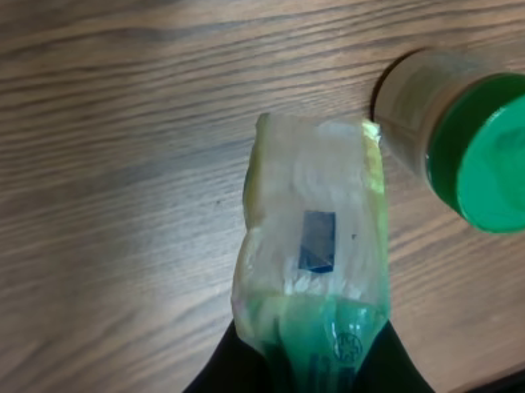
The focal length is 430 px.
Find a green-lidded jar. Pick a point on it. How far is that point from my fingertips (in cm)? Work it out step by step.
Where the fingertips would meet: pixel (293, 307), depth: about 9.5 cm
Green-lidded jar: pixel (485, 128), depth: about 16.4 cm
Ahead = object depth - fingertip depth = 16.4 - 9.5 = 6.9 cm
Right of the fingertips: about 7.2 cm
Down from the fingertips: about -4.3 cm
Straight-line distance = sqrt(ahead^2 + right^2 + down^2) = sqrt(6.9^2 + 7.2^2 + (-4.3)^2) = 10.9 cm
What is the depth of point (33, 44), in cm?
18.7
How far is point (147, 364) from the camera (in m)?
0.278
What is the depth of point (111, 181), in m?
0.221
